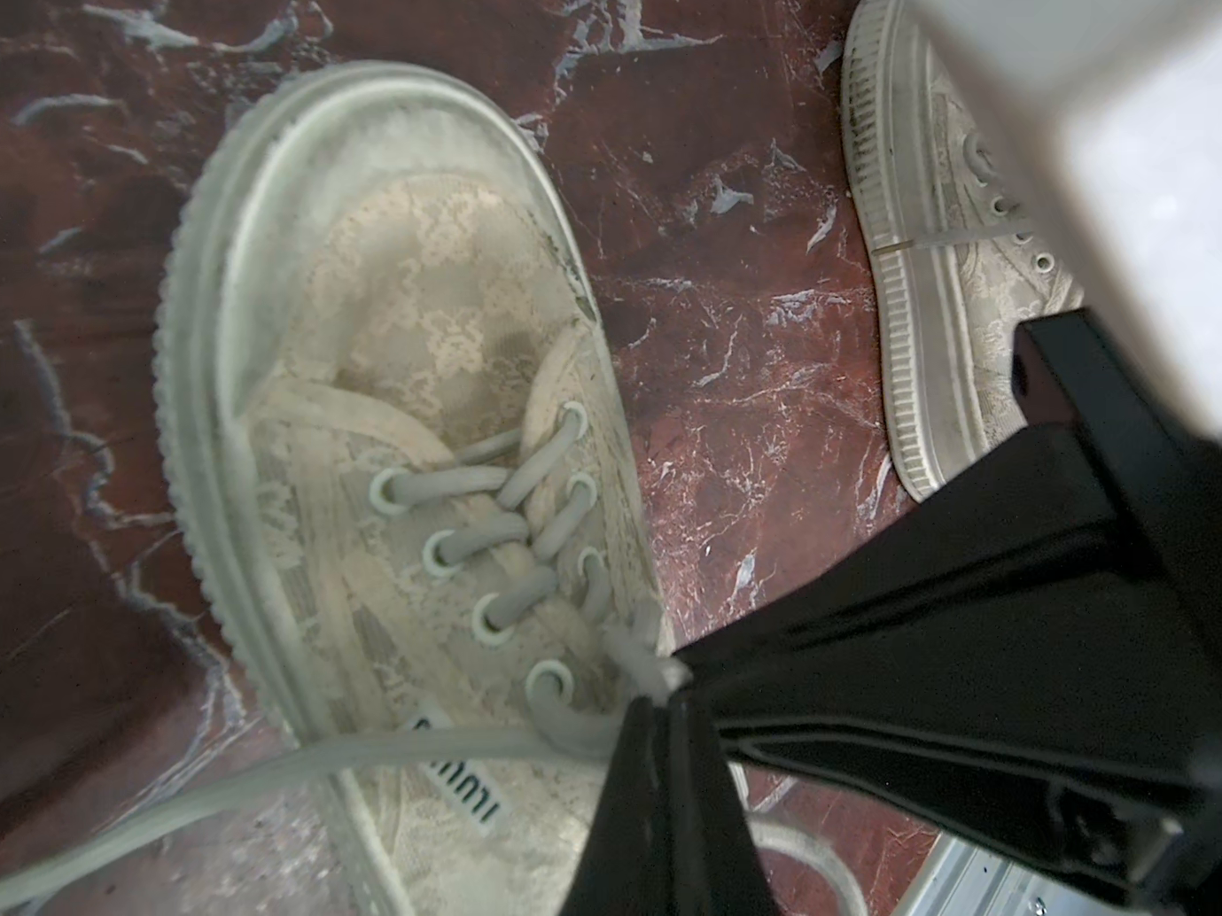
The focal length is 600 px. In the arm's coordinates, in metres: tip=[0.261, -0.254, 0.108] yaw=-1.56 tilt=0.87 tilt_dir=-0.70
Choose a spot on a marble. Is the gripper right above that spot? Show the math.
Marble: at (66, 5)
Where the gripper would land: (594, 684)
Error right in the image ≈ -0.094 m
Error up in the image ≈ 0.133 m
Image right, in the arm's axes = (cos(yaw), sin(yaw)) = (cos(-1.56), sin(-1.56)) = (0.011, -1.000)
Image up, in the arm's axes = (-sin(yaw), cos(yaw)) = (1.000, 0.011)
Move = error right * image right + error up * image up = -0.094 * (0.011, -1.000) + 0.133 * (1.000, 0.011) = (0.132, 0.095) m
New position = tip + move = (0.261, -0.254) + (0.132, 0.095) = (0.393, -0.159) m
Distance to move = sqrt(0.132^2 + 0.095^2) = 0.163 m
Lined up (within 0.02 m)? 0.163 >= 0.02, so no
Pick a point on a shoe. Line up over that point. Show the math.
Shoe: at (969, 275)
Where the gripper would land: (594, 684)
Error right in the image ≈ 0.202 m
Error up in the image ≈ 0.118 m
Image right, in the arm's axes = (cos(yaw), sin(yaw)) = (cos(-1.56), sin(-1.56)) = (0.011, -1.000)
Image up, in the arm's axes = (-sin(yaw), cos(yaw)) = (1.000, 0.011)
Move = error right * image right + error up * image up = 0.202 * (0.011, -1.000) + 0.118 * (1.000, 0.011) = (0.120, -0.201) m
New position = tip + move = (0.261, -0.254) + (0.120, -0.201) = (0.381, -0.455) m
Distance to move = sqrt(0.120^2 + (-0.201)^2) = 0.234 m
Lined up already (within 0.02 m)? 0.234 >= 0.02, so no
